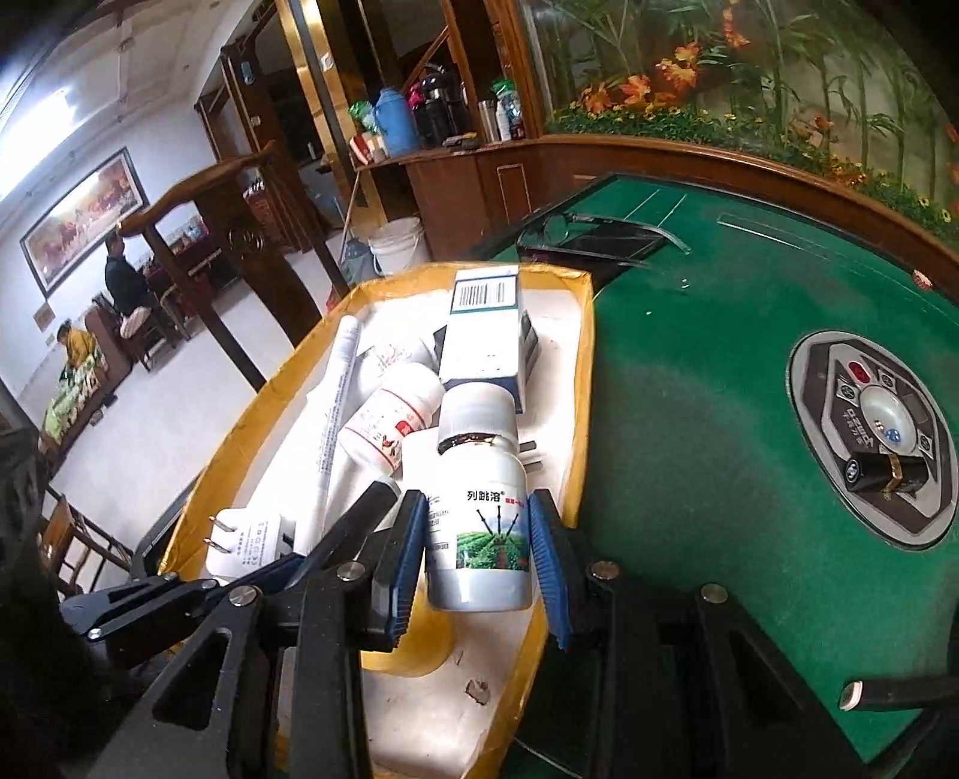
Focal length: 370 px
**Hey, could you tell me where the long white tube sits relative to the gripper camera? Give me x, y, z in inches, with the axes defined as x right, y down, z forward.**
(-3.3, 0.0, 7.4)

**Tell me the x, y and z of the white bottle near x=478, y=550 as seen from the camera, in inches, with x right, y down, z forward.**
(0.0, 1.6, 3.9)

